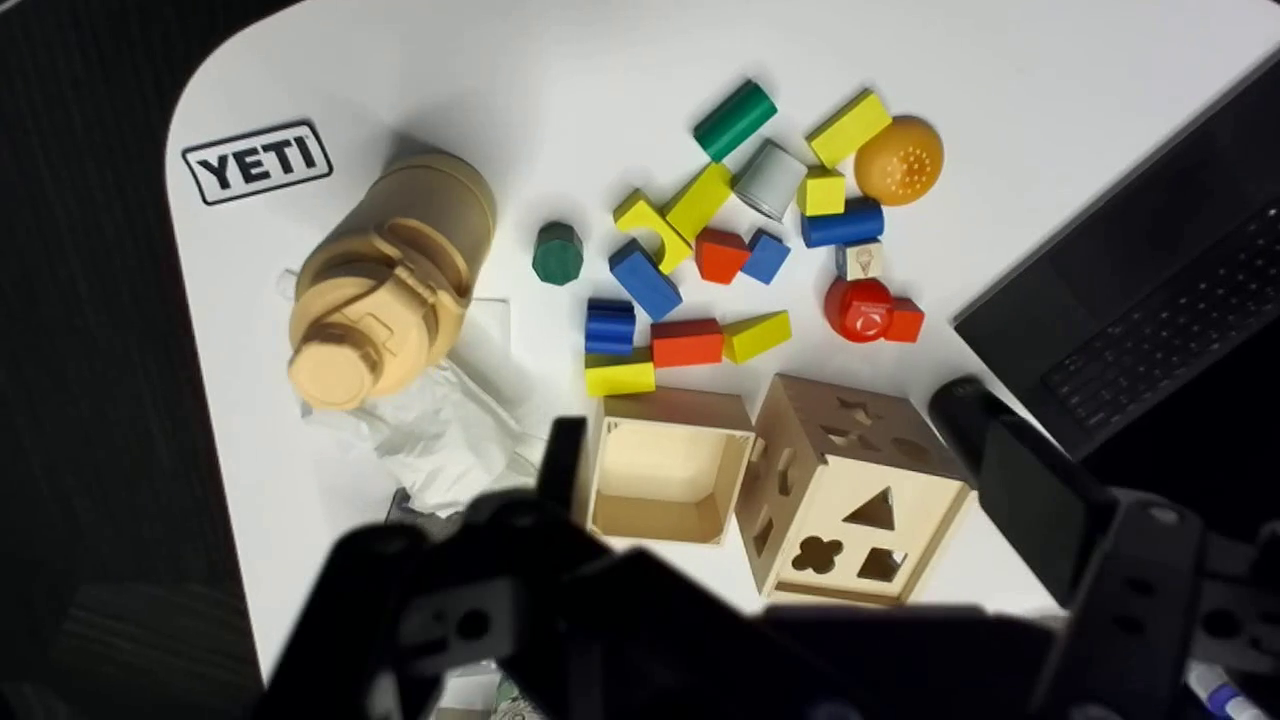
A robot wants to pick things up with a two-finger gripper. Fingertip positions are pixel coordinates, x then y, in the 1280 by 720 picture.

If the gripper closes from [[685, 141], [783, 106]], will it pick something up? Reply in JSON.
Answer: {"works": true}

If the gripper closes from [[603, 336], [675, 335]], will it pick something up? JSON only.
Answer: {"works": false, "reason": "finger_hits_object"}

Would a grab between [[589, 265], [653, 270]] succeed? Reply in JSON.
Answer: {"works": false, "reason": "misses"}

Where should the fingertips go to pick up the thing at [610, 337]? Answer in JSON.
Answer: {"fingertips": [[578, 322], [640, 325]]}

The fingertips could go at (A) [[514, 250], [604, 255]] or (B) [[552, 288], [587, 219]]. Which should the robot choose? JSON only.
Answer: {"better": "B", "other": "blocked"}

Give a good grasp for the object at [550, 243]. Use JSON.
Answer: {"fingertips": [[556, 206], [570, 291]]}

